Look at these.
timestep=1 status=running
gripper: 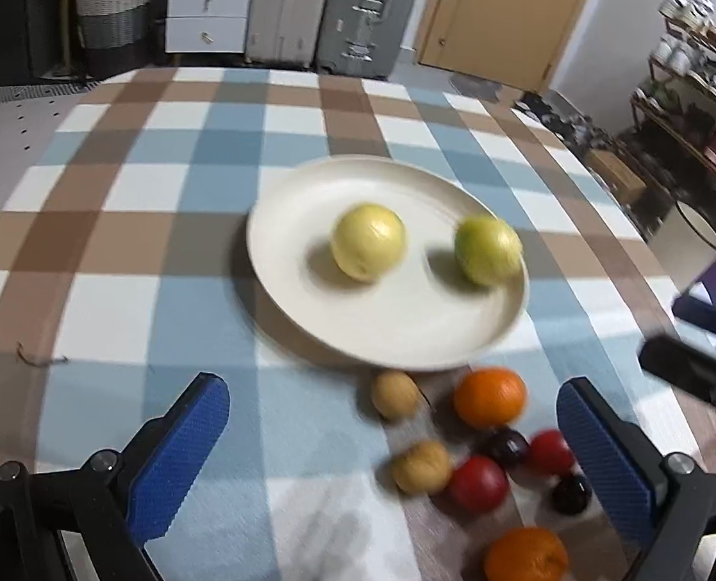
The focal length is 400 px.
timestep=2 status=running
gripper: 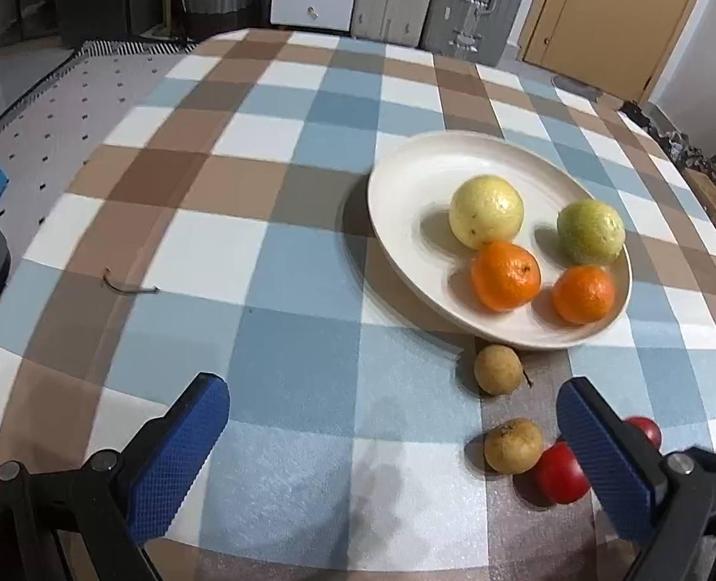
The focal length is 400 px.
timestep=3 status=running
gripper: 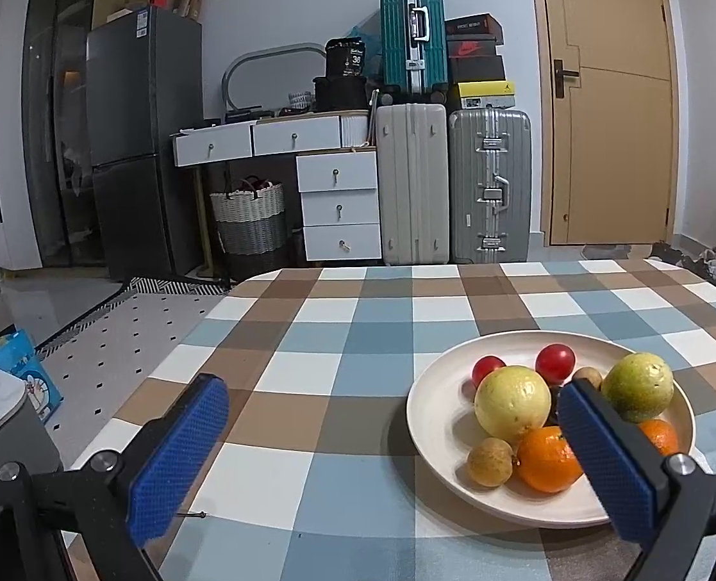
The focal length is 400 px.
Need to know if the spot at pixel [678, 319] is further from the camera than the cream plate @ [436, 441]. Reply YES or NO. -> YES
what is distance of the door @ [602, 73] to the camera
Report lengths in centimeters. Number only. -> 187.0
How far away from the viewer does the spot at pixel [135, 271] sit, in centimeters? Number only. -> 228.9
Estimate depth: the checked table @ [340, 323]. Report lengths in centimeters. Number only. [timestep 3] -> 42.6
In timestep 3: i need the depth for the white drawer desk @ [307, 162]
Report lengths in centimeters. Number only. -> 178.3
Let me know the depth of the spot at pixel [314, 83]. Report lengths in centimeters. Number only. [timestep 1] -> 48.2
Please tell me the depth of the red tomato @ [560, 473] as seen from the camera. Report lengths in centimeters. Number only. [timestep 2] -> 15.2
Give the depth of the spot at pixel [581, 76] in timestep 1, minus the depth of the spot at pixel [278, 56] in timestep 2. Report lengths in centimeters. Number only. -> 174.1
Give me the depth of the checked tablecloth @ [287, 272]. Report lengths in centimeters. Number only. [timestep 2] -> 23.1
